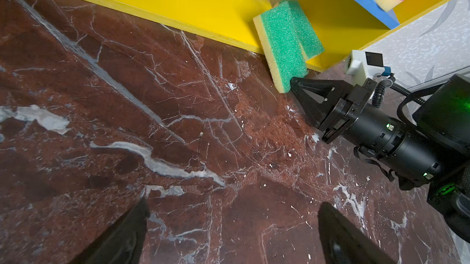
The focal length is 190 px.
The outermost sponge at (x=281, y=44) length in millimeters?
The estimate for the length of the outermost sponge at (x=281, y=44) is 107 millimetres.
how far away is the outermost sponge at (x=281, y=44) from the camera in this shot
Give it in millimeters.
The outermost sponge at (x=281, y=44) appears at a camera distance of 304 millimetres.
